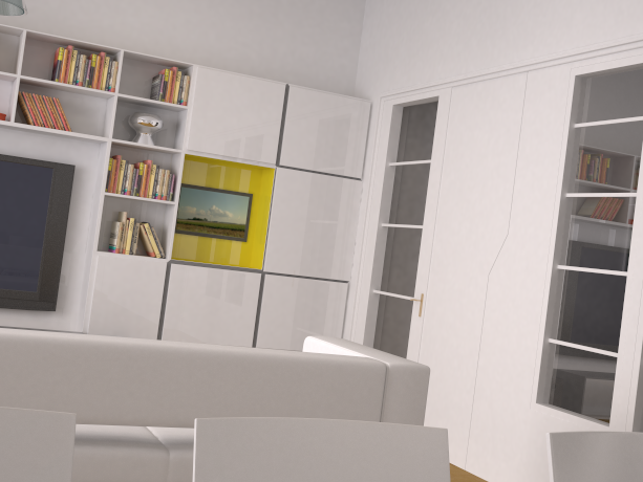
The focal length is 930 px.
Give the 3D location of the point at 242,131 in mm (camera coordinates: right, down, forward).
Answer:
(-596, -833, 7067)

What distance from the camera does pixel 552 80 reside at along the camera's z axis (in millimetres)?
5339

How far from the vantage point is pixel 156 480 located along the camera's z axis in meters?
3.02

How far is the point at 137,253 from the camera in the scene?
23.3ft

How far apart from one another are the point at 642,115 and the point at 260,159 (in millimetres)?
3225

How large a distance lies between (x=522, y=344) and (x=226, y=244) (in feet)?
9.40

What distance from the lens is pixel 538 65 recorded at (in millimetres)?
5446

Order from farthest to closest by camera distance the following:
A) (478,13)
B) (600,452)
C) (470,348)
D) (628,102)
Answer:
(478,13), (470,348), (628,102), (600,452)

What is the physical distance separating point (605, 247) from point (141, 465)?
9.30 ft

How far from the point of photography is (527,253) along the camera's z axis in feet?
17.6

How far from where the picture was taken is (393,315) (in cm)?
747

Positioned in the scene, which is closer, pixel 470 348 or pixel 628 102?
pixel 628 102

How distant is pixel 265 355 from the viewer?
3.15 m

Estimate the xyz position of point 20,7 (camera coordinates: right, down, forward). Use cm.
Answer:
(-153, -119, 475)

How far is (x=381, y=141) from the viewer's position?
23.8 feet

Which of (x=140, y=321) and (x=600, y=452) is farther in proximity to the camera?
(x=140, y=321)

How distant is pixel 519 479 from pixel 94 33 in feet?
14.5

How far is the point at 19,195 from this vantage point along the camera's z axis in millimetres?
6660

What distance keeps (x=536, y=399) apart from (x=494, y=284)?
801 millimetres

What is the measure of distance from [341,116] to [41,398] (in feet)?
16.0

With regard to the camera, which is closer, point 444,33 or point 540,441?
point 540,441

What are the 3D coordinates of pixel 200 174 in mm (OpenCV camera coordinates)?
(-938, -519, 7261)

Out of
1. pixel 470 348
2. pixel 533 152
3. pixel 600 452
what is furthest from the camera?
pixel 470 348
